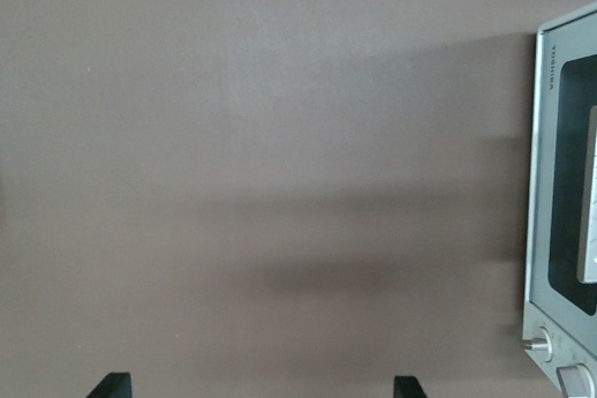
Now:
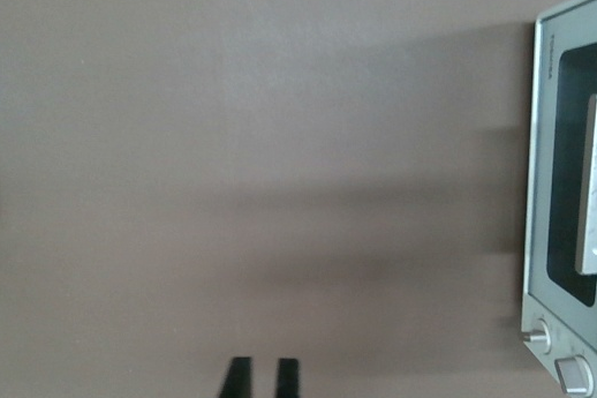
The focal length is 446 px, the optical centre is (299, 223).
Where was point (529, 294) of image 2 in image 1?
[530, 302]
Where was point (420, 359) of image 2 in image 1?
[421, 366]
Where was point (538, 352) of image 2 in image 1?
[540, 360]
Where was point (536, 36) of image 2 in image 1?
[537, 47]
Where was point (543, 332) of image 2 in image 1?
[544, 340]
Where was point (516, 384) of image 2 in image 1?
[518, 392]
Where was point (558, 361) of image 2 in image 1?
[560, 369]
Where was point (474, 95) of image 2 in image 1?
[476, 104]
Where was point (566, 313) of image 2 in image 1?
[567, 321]
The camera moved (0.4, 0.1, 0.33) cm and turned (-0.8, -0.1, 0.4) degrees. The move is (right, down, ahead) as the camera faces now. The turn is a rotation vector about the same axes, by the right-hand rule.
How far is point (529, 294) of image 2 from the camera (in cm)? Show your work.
In image 1: (530, 302)
Lens distortion: small
Corrected for the turn = (530, 302) rotated by (0.8, 0.1, -0.4) degrees = (531, 294)
Parallax in x = 531 - 529 = 2 px, too small to triangulate
Estimated depth ~ 50.9 cm
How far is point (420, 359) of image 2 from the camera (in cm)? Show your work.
In image 1: (421, 366)
Lens distortion: small
Corrected for the turn = (421, 366) rotated by (0.8, 0.1, -0.4) degrees = (422, 358)
Parallax in x = 422 - 420 = 2 px, too small to triangulate
Estimated depth ~ 57.1 cm
